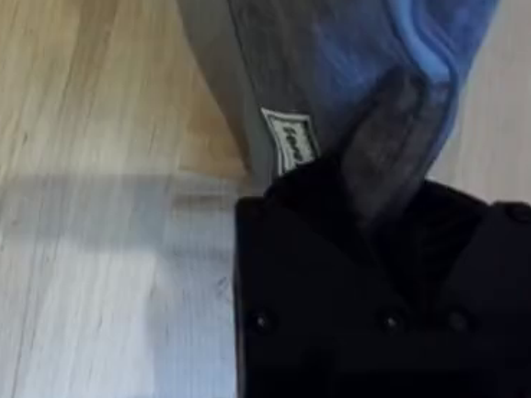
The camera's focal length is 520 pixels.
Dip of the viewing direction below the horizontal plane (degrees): 77 degrees
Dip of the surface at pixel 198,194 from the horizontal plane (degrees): 0 degrees
